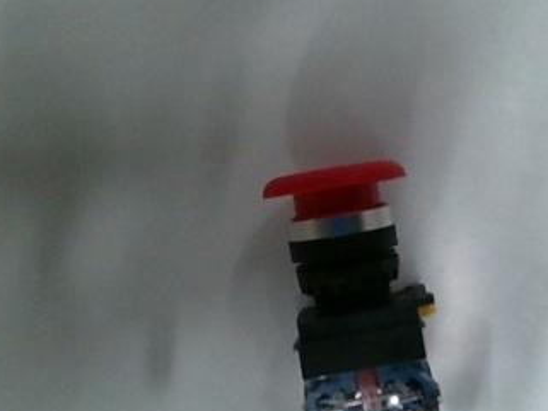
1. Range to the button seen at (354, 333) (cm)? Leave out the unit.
17
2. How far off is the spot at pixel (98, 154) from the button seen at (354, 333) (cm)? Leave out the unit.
10
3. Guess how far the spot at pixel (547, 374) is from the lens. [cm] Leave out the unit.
19
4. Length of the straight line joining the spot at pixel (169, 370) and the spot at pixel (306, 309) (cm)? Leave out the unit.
5
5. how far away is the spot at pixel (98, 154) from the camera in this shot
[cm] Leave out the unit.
21
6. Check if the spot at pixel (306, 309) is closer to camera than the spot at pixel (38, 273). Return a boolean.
True
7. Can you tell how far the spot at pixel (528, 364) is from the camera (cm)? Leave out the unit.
19
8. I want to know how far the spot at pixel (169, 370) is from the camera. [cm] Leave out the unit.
20
